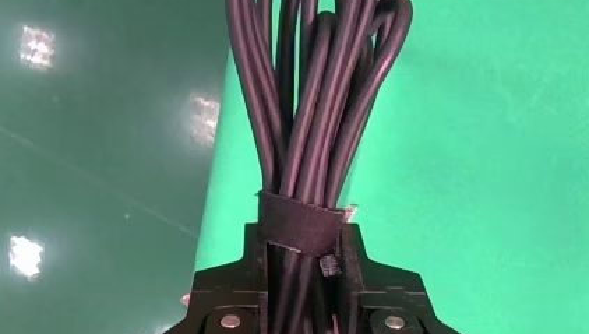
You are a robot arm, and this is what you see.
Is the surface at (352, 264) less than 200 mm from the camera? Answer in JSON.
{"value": true}
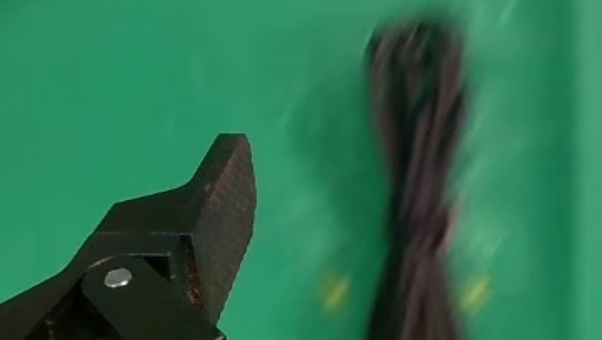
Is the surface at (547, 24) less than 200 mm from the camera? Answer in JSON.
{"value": false}
